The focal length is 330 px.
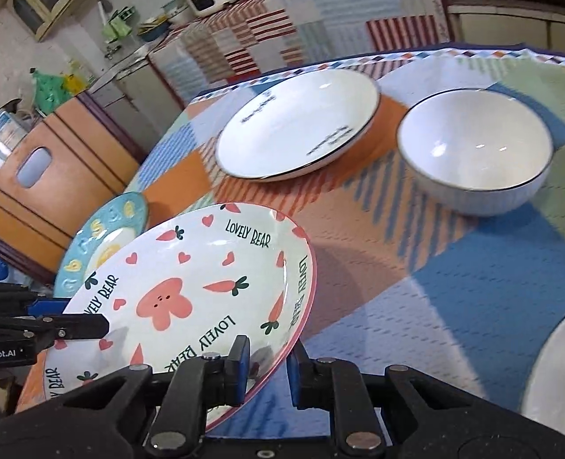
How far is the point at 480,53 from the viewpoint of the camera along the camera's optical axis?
1.145 ft

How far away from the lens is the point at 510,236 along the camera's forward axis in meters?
0.20

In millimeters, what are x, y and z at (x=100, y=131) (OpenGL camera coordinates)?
(-401, 232, -641)

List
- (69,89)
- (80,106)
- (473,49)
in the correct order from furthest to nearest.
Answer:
(69,89) > (80,106) > (473,49)

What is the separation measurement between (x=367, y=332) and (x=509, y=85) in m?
0.33

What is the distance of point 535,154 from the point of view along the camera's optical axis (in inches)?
7.14

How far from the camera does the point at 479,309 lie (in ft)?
0.61

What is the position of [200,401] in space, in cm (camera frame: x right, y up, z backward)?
(-1.9, -4.0, -6.9)

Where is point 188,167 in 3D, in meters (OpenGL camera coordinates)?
(-0.136, 0.094, -0.468)

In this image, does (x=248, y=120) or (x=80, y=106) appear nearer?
(x=248, y=120)

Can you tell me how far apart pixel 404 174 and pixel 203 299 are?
0.672 feet

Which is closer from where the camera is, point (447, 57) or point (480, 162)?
point (480, 162)

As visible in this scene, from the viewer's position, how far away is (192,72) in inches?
57.15

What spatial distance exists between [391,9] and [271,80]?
74.0 centimetres

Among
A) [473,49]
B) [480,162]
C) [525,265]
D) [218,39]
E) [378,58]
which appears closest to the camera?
[525,265]

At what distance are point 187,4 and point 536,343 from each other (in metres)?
1.90

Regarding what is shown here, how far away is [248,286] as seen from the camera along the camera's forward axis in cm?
19.3

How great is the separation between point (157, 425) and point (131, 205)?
440mm

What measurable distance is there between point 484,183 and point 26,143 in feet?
2.56

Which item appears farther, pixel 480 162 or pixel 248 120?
pixel 248 120

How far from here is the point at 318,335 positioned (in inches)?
8.96

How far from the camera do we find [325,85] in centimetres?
39.6

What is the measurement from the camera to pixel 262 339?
0.514ft
